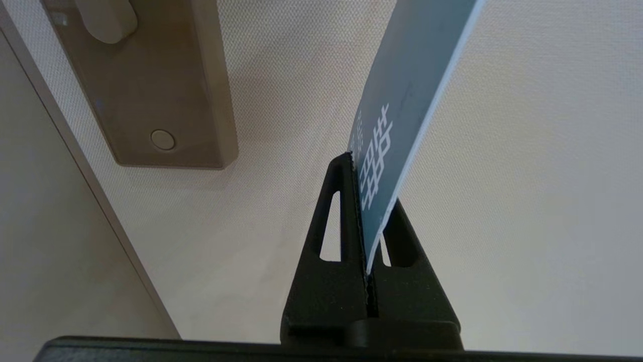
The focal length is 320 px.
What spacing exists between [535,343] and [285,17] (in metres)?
0.375

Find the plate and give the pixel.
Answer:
(151,85)

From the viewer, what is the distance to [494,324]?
0.996ft

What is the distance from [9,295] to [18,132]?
24.5 centimetres

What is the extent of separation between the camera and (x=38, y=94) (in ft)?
1.501

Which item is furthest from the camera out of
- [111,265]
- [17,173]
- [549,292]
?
[111,265]

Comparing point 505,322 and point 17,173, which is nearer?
point 505,322

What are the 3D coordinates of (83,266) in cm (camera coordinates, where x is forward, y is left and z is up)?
(57.9, 44.0, -15.2)

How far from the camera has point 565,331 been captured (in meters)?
0.300

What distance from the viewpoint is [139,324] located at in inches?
29.22

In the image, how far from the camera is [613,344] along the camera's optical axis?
30.7cm

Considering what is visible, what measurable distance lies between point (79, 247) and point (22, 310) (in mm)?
114

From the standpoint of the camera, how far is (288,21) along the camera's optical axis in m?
0.160

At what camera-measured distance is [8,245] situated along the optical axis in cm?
46.1

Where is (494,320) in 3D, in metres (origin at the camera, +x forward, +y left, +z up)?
(0.300, -0.160, -0.129)

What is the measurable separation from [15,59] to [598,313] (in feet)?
2.385

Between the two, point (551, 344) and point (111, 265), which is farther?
point (111, 265)

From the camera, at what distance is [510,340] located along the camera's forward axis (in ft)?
1.054
